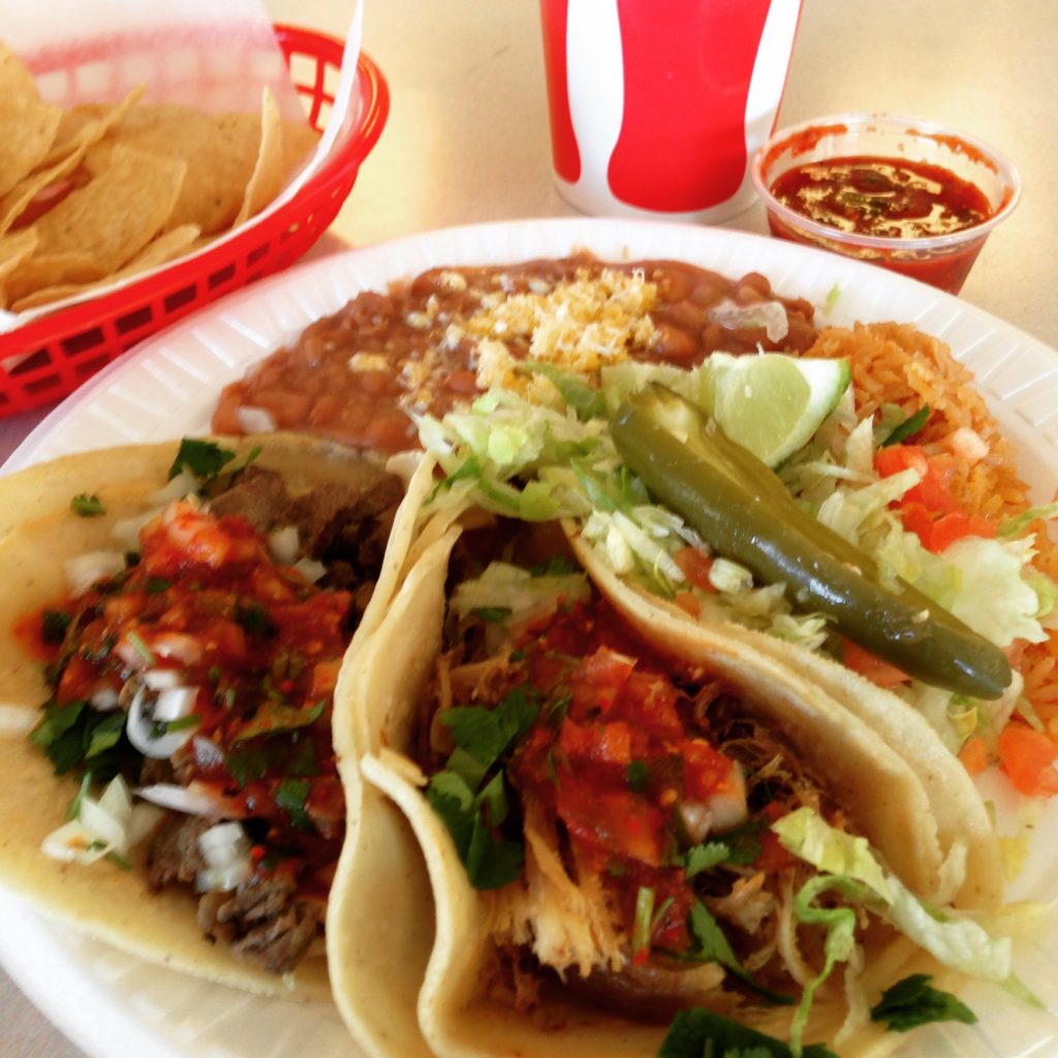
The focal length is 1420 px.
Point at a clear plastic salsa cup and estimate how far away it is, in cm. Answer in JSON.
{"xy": [896, 146], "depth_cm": 42.4}
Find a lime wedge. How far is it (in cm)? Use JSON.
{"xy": [772, 399], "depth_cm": 31.9}
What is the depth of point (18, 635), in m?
0.284
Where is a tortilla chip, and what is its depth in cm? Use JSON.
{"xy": [133, 267], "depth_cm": 36.2}
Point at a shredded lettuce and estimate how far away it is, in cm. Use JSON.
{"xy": [896, 896], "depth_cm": 24.7}
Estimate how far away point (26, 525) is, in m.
0.289
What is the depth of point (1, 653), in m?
0.281
